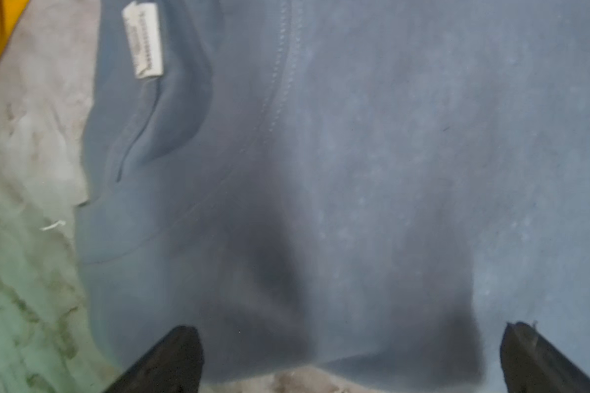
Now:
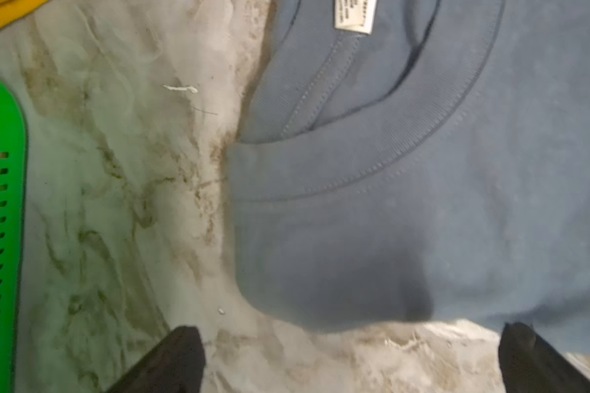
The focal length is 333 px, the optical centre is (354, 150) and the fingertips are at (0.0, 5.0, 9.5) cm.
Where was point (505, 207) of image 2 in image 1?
[314, 247]
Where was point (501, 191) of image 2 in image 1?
[306, 230]
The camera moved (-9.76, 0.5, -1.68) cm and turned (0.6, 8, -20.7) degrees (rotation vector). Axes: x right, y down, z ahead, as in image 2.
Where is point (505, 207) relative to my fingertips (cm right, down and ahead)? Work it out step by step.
Match in image 1: (314, 247)
Lens distortion: small
Corrected for the turn = (314, 247) rotated by (-0.6, -8, 20.7) degrees = (233, 224)
Shift in x = 233 - 505 = -272 px
Pixels from centre = 233 - 354 = -121 px
Depth = (focal length * move right - pixels from centre * move ahead) / shift = (333 * (-9.76) - (-121) * (-1.68)) / (-272) = (-3250.08 - 203.28) / (-272) = -3453.36 / (-272) = 12.7 cm
Right of the camera ≈ 5.8 cm
Down from the camera ≈ 2.0 cm
Offset = (right, down, depth) - fingertips = (5.8, 2.0, 12.7) - (0.0, 5.0, 9.5) = (5.8, -3.0, 3.2) cm
Between the fingers? no
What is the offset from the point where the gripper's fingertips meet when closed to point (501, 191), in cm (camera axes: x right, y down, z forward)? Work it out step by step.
Match in image 1: (306, 230)
Lens distortion: small
Corrected for the turn = (306, 230) rotated by (-0.6, -8, 20.7) degrees = (231, 205)
Shift in x = 231 - 501 = -270 px
Pixels from centre = 231 - 354 = -123 px
Depth = (focal length * move right - pixels from centre * move ahead) / shift = (333 * (-9.76) - (-123) * (-1.68)) / (-270) = (-3250.08 - 206.64) / (-270) = -3456.72 / (-270) = 12.8 cm
Right of the camera = (x - centre x) * depth / focal length = (501 - 354) * 12.8 / 333 = 5.7 cm
Down from the camera = (y - centre y) * depth / focal length = (191 - 150) * 12.8 / 333 = 1.6 cm
Offset = (right, down, depth) - fingertips = (5.7, 1.6, 12.8) - (0.0, 5.0, 9.5) = (5.7, -3.4, 3.3) cm
Between the fingers? no
